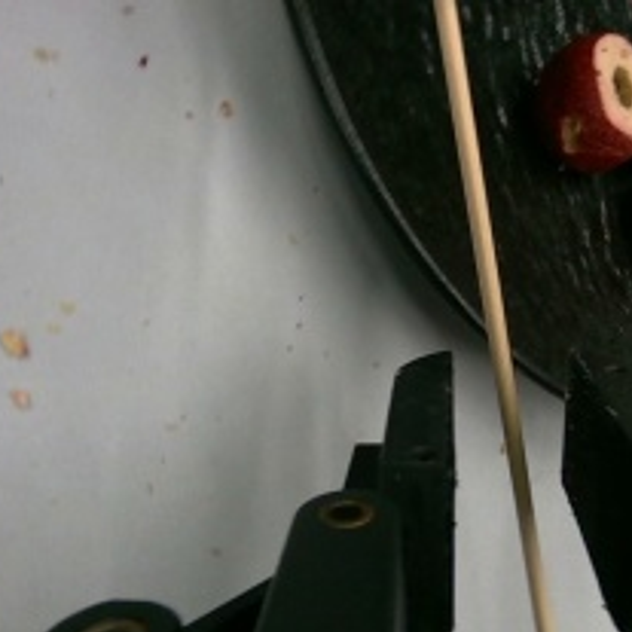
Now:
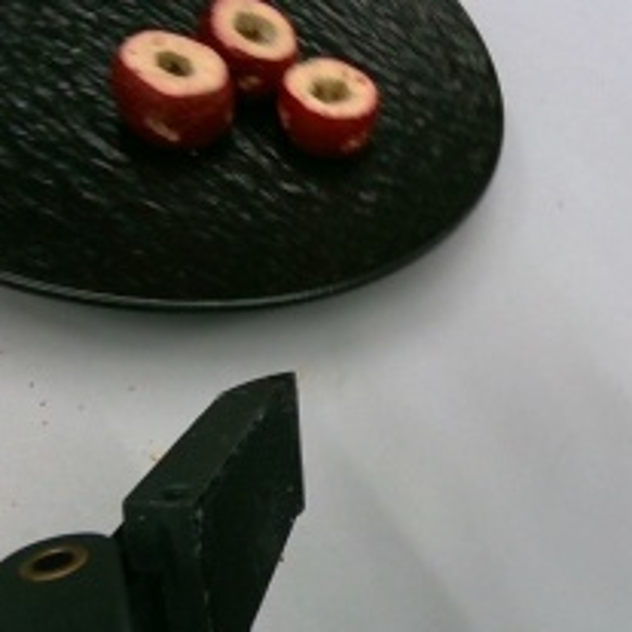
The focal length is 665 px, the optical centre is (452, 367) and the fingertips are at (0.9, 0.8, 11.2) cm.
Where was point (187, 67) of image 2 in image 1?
[629, 98]
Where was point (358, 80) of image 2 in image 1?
out of view
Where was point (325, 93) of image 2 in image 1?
out of view
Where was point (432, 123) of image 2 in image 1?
out of view
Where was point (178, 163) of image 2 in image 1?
[546, 169]
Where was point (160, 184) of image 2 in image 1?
[524, 181]
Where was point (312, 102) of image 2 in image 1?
out of view
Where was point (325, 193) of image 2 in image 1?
out of view
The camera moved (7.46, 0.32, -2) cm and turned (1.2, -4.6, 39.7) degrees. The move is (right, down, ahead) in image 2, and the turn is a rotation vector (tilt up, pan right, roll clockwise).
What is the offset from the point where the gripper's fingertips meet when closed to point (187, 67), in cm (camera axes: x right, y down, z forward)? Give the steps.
Same point in image 1: (629, 98)
Lens distortion: small
Without the rotation = (629, 98) rotated by (-1.2, 4.6, -39.7) degrees = (470, 41)
Disparity in x = 470 - 187 = 283 px
Pixels from centre = 470 - 452 = 18 px
Depth = (focal length × move right - pixels from centre × move ahead) / disparity = (665 × 7.46 - 18 × (-2)) / 283 = (4960.9 - (-36)) / 283 = 4996.9 / 283 = 17.7 cm
Right of the camera = (x - centre x) × depth / focal length = (187 - 452) × 17.7 / 665 = -7.1 cm
Down from the camera = (y - centre y) × depth / focal length = (67 - 367) × 17.7 / 665 = -8.0 cm
From the fingertips = (right, down, depth) - fingertips = (-7.1, -8.0, 17.7) - (0.9, 0.8, 11.2) = (-8.0, -8.8, 6.5) cm
Between the fingers? no
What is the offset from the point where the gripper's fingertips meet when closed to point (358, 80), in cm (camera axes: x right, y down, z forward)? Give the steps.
Same point in image 1: out of view, so can't triangulate
Estimated depth ≈ 19.5 cm
Right of the camera = (x - centre x) × depth / focal length = (358 - 452) × 19.5 / 665 = -2.8 cm
Down from the camera = (y - centre y) × depth / focal length = (80 - 367) × 19.5 / 665 = -8.4 cm
From the fingertips = (right, down, depth) - fingertips = (-2.8, -8.4, 19.5) - (0.9, 0.8, 11.2) = (-3.7, -9.2, 8.3) cm
Between the fingers? no
